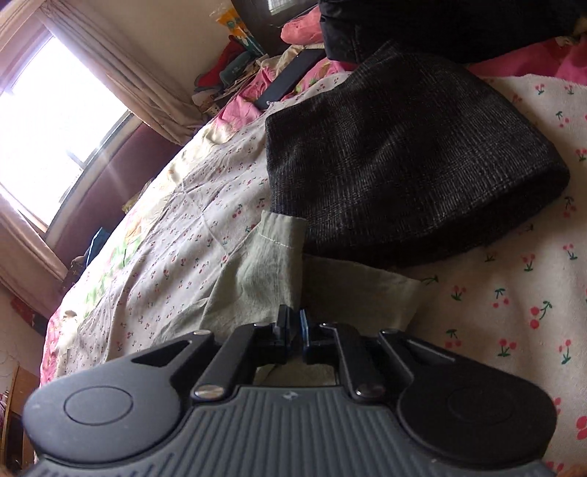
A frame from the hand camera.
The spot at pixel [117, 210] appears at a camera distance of 6 ft.
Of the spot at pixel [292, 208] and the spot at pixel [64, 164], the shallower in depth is the spot at pixel [292, 208].
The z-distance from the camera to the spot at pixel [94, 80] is 5 ft.
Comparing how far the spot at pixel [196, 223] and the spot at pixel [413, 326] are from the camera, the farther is the spot at pixel [196, 223].
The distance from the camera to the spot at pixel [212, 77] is 5 ft.
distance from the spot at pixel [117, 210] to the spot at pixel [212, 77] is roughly 4 ft
